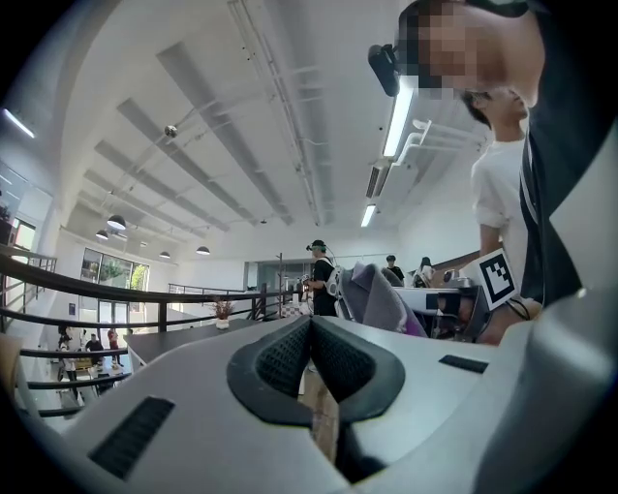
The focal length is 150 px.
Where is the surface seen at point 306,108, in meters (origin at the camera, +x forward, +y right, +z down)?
(1.738, -0.037, -2.112)

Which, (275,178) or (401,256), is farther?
(401,256)

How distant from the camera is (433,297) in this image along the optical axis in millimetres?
137

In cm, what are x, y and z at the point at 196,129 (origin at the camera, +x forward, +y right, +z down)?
(191.9, -217.1, -225.2)

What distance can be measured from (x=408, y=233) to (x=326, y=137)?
401.5 cm

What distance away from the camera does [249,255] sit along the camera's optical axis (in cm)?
586.1

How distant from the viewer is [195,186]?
348.2 centimetres

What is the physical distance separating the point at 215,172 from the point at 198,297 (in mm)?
3459

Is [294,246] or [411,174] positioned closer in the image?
[411,174]

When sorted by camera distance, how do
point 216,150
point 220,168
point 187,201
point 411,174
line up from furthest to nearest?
1. point 187,201
2. point 220,168
3. point 216,150
4. point 411,174

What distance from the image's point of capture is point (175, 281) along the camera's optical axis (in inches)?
235.47

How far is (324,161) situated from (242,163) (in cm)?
175.8

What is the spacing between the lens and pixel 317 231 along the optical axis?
5.663 metres

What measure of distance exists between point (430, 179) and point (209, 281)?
850.8 cm

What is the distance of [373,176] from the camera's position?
7.724 ft

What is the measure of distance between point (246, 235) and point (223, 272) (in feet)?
6.281

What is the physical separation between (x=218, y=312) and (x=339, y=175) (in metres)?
3.436

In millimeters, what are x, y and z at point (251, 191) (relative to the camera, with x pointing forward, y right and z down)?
(4031, -1711, -1652)

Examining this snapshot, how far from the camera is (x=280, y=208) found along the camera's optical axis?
4857mm

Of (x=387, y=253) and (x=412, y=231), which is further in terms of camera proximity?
(x=387, y=253)

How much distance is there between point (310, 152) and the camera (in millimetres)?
2469

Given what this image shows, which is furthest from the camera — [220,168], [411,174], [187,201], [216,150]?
[187,201]

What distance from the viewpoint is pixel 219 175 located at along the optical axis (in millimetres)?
3308
